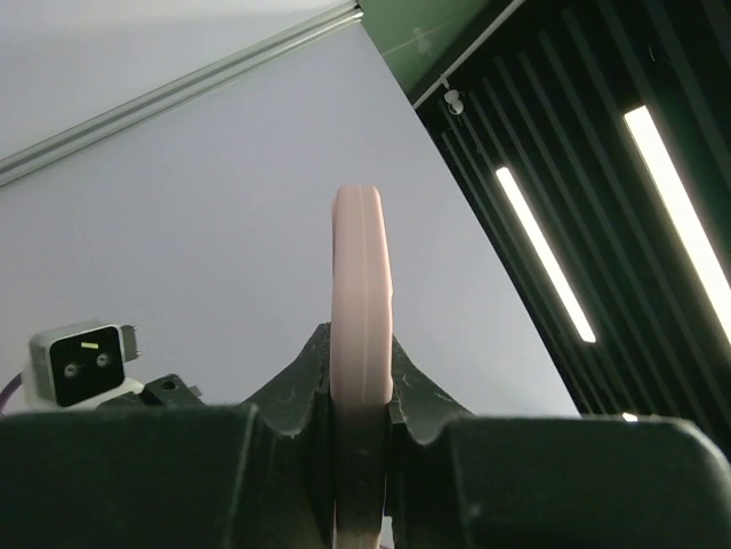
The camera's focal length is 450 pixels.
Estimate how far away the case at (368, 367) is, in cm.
8.9
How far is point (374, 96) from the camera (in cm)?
86.8
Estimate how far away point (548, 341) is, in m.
2.90
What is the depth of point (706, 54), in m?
1.45
